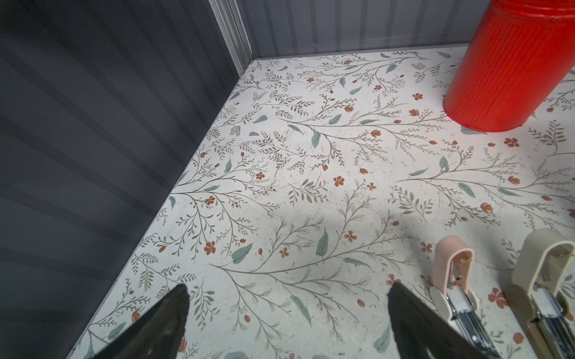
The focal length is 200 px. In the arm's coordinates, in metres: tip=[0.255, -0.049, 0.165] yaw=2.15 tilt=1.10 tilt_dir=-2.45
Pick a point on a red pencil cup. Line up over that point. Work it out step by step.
Red pencil cup: pixel (520, 55)
Where the gripper would land: (315, 317)
Offset right in the picture ≈ 0.249 m
Offset up in the picture ≈ 0.215 m
Picture right, in the arm's axes = (cos(yaw), sin(yaw)) = (cos(2.15), sin(2.15)) = (-0.547, 0.837)
Picture up, in the arm's axes = (-sin(yaw), cos(yaw)) = (-0.837, -0.547)
Move = offset right · picture right + offset up · picture up = 0.249 · (-0.547, 0.837) + 0.215 · (-0.837, -0.547) = (-0.316, 0.091) m
Goal = tip + move = (0.255, -0.049) + (-0.316, 0.091) = (-0.061, 0.042) m
Length of the move = √((-0.316)² + 0.091²) = 0.329 m
Lined up before the move (within 0.02 m)? 0.329 ≥ 0.02, so no
